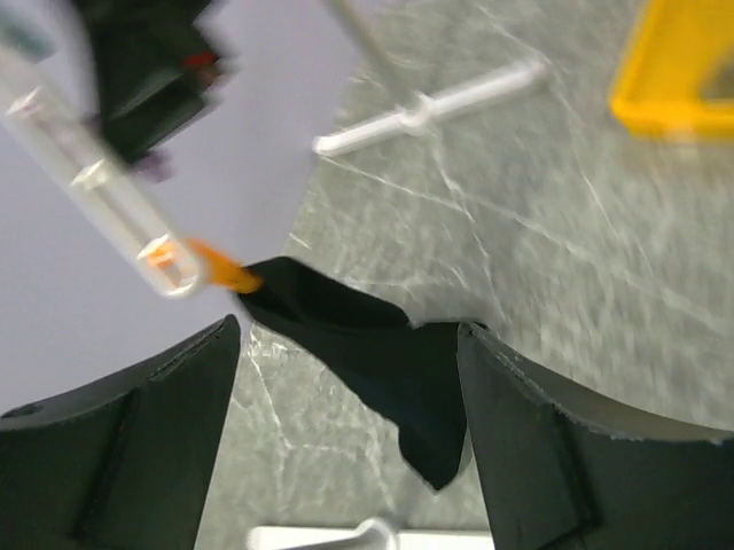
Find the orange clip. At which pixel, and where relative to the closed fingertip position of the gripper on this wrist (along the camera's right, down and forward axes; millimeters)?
(218, 269), offset (-79, -22, 111)

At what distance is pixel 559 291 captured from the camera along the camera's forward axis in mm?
510

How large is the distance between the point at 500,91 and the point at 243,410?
60.1 centimetres

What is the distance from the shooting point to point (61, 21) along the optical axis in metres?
0.478

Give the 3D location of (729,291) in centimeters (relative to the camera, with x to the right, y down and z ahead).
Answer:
(35.2, 1.3, 42.9)

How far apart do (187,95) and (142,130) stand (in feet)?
0.108

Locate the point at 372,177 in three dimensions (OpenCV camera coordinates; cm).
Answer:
(1.1, -16.1, 71.5)

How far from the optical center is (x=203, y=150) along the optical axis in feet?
2.054

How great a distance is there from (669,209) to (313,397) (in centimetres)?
49.2

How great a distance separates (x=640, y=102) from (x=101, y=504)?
0.632 meters

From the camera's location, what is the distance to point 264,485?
62.1 cm

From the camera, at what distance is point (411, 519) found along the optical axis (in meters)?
0.505

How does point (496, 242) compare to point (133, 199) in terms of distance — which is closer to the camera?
point (133, 199)

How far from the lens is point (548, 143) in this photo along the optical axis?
58.0 centimetres

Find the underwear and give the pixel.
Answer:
(384,361)

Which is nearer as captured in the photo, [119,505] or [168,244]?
[119,505]

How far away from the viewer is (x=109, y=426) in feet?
0.248

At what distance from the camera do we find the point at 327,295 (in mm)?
335

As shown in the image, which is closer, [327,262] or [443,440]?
[443,440]
